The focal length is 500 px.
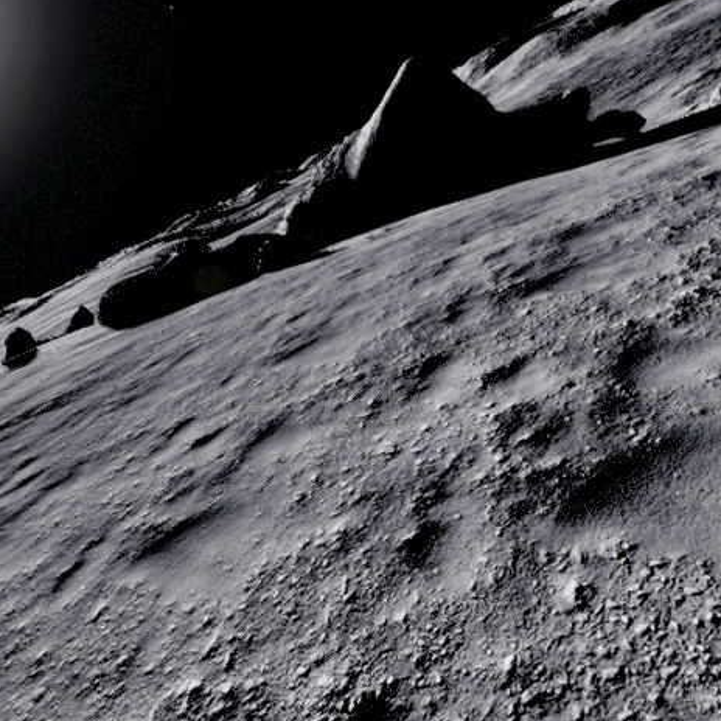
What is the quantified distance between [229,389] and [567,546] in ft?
20.3

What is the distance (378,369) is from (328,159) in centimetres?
2260

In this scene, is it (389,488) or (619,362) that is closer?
(389,488)

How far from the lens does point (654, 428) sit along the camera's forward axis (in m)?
3.94

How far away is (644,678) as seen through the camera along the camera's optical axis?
256cm

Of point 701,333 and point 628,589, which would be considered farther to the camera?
point 701,333

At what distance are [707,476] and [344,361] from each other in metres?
4.72

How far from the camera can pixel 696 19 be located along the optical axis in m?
60.3

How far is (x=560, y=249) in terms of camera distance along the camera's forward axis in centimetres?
804

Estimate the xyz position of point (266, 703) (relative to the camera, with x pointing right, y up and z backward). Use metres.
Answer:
(-0.61, -2.16, -3.13)

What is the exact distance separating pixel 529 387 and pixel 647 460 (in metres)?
1.45

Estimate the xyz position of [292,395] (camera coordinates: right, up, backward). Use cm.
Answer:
(-99, -50, -705)

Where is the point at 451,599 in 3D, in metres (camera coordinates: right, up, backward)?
(0.57, -1.53, -3.30)

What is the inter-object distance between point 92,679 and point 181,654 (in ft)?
2.75

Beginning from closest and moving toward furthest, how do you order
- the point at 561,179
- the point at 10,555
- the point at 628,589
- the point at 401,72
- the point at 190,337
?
the point at 628,589 < the point at 10,555 < the point at 190,337 < the point at 561,179 < the point at 401,72

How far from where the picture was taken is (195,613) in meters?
4.03

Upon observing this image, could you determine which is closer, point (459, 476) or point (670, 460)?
point (670, 460)

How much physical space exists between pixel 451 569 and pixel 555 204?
381 inches

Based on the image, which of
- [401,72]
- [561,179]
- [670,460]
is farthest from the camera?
[401,72]

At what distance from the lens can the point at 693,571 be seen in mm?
2926

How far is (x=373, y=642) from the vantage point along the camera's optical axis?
323 centimetres

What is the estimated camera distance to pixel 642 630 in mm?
2753

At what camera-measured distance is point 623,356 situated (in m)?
4.89
